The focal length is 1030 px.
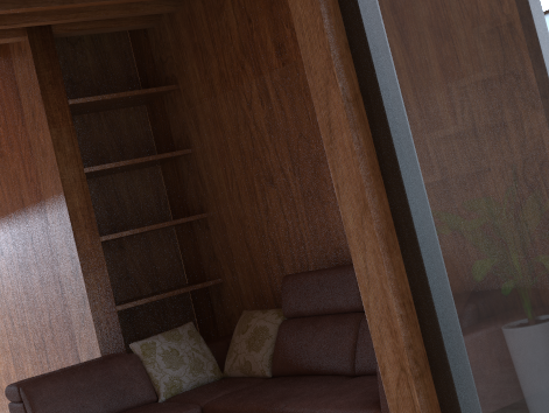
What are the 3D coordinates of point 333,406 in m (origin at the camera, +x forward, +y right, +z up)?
(3.95, 0.22, -0.75)

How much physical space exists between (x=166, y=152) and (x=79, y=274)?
106 centimetres

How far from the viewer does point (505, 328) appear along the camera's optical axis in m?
2.08

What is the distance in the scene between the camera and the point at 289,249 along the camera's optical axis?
17.5 feet

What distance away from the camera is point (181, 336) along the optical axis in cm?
529

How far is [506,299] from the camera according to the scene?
6.77ft

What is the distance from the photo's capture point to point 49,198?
557 centimetres

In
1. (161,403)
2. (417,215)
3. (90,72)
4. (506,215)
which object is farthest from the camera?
(90,72)

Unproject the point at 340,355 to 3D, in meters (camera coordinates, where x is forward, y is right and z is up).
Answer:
(4.53, 0.29, -0.64)

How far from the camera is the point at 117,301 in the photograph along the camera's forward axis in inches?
234

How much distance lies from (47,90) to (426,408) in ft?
12.2

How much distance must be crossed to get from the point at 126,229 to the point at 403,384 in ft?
13.1

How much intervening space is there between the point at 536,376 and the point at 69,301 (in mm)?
3921

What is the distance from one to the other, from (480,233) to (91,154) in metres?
4.19

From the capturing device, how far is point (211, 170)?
5779 mm

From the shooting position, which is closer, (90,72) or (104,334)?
(104,334)

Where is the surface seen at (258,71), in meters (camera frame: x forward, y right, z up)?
(5.25, -0.08, 0.69)

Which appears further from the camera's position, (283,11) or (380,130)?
(283,11)

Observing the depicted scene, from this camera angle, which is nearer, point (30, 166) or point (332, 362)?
point (332, 362)

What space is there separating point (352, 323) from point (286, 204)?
94 cm

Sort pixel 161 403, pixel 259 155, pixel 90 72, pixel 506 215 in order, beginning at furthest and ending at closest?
pixel 90 72
pixel 259 155
pixel 161 403
pixel 506 215

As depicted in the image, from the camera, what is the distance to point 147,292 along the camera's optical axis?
239 inches

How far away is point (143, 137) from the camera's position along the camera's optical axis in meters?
6.21
